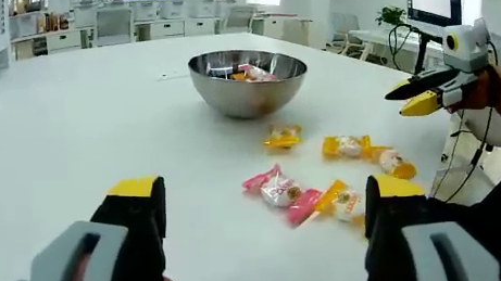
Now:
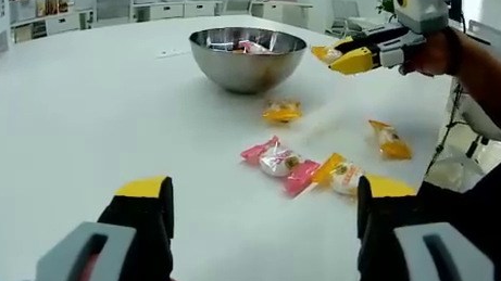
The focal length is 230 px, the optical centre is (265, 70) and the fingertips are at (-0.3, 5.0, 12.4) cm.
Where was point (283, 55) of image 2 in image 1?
[283, 82]
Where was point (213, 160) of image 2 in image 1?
[214, 188]
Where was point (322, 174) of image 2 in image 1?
[324, 202]
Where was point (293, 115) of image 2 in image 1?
[295, 142]
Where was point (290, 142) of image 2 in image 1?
[292, 170]
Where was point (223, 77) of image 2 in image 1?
[222, 104]
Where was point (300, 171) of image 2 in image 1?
[302, 201]
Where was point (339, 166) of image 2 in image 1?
[341, 194]
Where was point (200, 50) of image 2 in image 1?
[199, 77]
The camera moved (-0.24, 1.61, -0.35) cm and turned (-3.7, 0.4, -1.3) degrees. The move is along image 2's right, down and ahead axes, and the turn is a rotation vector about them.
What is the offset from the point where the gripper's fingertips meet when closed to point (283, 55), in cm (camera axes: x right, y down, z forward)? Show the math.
In image 1: (283, 82)
Lens distortion: too large to triangulate
Depth by eye: about 31.2 cm
Right of the camera: about 2.3 cm
Down from the camera: about -1.9 cm
Offset = (right, down, depth) - fingertips = (2.3, -1.9, 31.2) - (-0.3, 5.0, 12.4) = (2.6, -6.9, 18.8) cm
Between the fingers? no
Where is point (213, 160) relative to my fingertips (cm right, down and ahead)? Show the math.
In image 1: (214, 188)
Lens distortion: too large to triangulate
Depth by eye: about 22.9 cm
Right of the camera: about -5.6 cm
Down from the camera: about 9.7 cm
Offset = (right, down, depth) - fingertips = (-5.6, 9.7, 22.9) - (-0.3, 5.0, 12.4) = (-5.3, 4.7, 10.5) cm
Between the fingers? no
